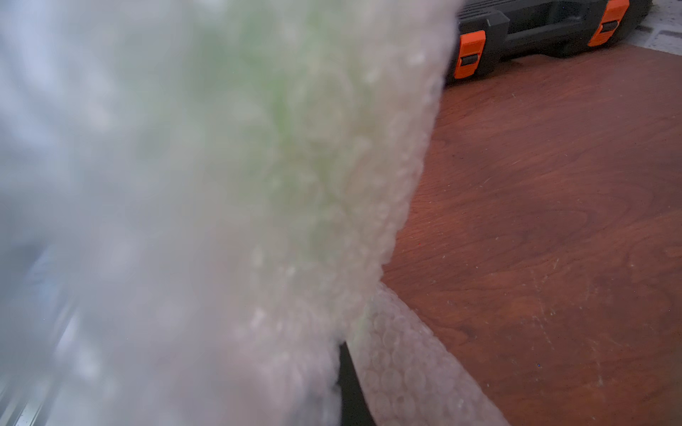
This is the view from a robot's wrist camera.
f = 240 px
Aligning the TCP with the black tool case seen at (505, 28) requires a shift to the right.
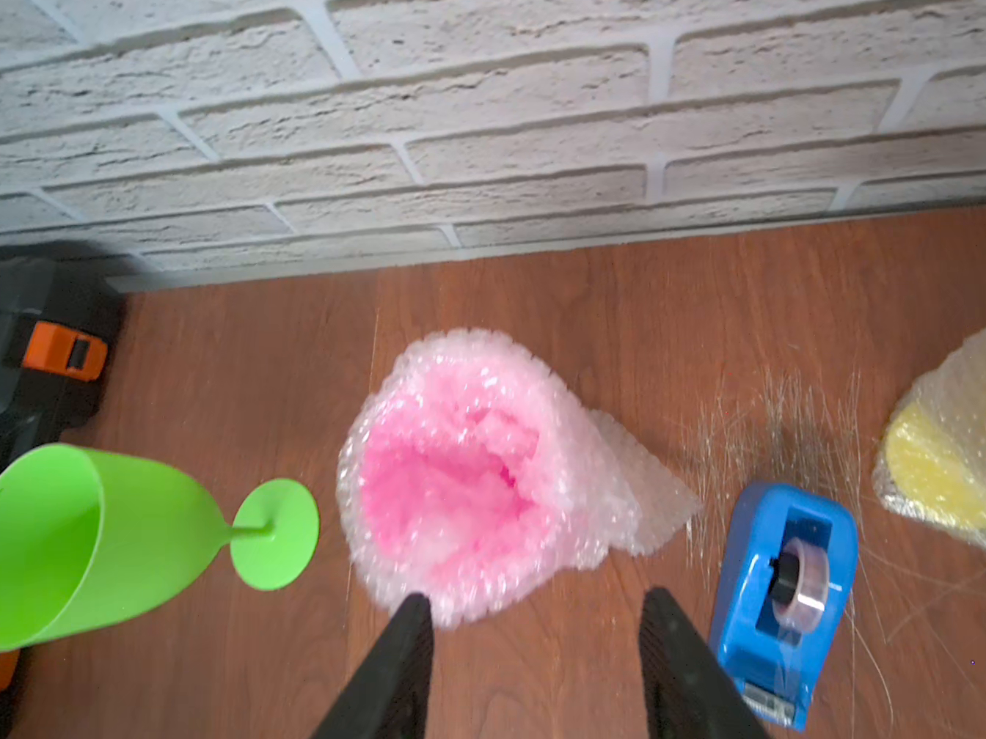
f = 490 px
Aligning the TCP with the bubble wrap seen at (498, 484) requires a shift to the left.
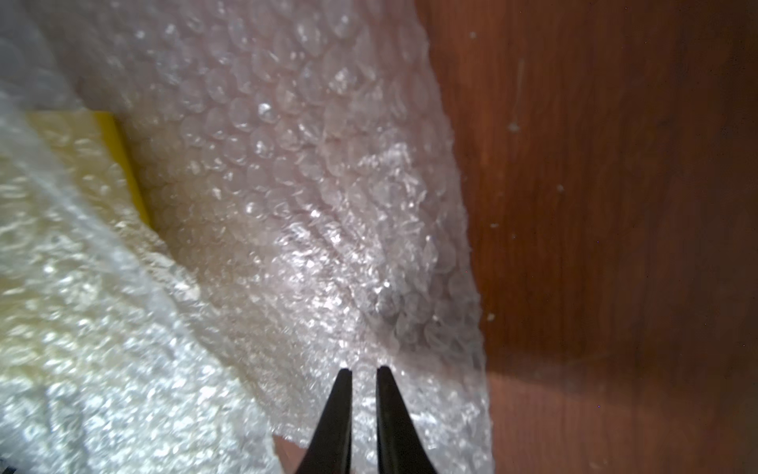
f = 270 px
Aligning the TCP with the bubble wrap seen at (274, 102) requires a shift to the left.
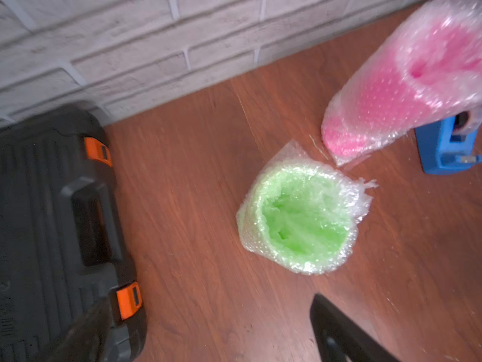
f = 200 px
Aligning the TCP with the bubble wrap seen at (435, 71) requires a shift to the right.
